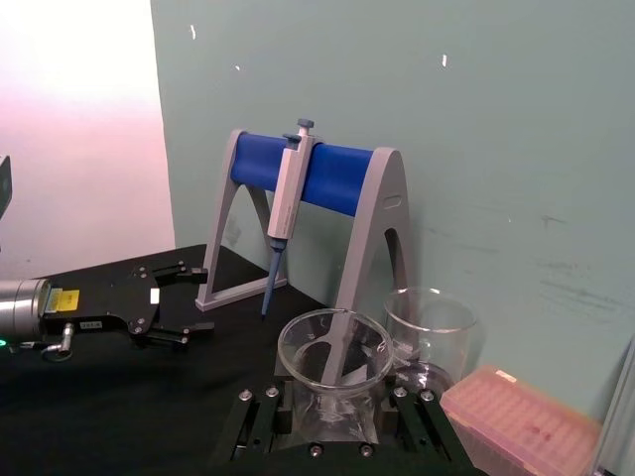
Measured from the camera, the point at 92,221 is 996 millimeters away.
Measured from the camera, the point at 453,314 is 419 millimeters away.
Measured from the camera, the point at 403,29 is 433 millimeters away.
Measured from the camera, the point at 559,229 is 351 millimeters away.
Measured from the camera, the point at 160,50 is 954 millimeters away.
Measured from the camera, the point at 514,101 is 359 millimeters away.
